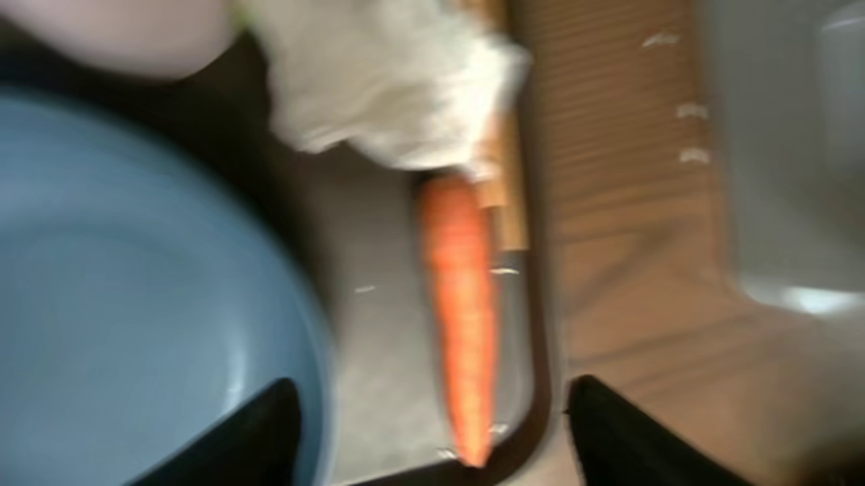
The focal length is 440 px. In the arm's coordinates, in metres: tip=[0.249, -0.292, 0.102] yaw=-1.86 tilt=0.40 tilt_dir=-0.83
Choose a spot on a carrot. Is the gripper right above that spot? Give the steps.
Carrot: pixel (452, 213)
Spot straight below the gripper: (383, 290)
Offset right in the picture ≈ 0.025 m
Offset up in the picture ≈ 0.036 m
Picture right, in the arm's axes = (cos(yaw), sin(yaw)) = (cos(-1.86), sin(-1.86)) = (-0.285, -0.958)
Picture up, in the arm's axes = (-sin(yaw), cos(yaw)) = (0.958, -0.285)
Move = offset right × picture right + offset up × picture up = 0.025 × (-0.285, -0.958) + 0.036 × (0.958, -0.285) = (0.027, -0.034) m
New position = tip + move = (0.249, -0.292) + (0.027, -0.034) = (0.276, -0.326) m
Distance to move = √(0.027² + (-0.034)²) = 0.043 m
Lined up (within 0.02 m)? 0.043 ≥ 0.02, so no
